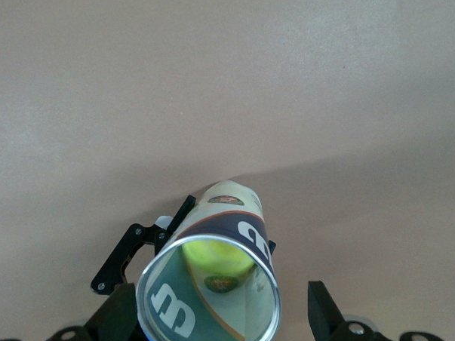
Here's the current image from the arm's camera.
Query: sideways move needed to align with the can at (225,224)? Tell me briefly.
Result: From here, 0.2 cm right.
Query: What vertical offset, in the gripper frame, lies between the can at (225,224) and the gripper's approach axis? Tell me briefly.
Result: 3.4 cm up in the wrist view.
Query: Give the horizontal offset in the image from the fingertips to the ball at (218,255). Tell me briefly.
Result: For the ball at (218,255): 0.6 cm left.
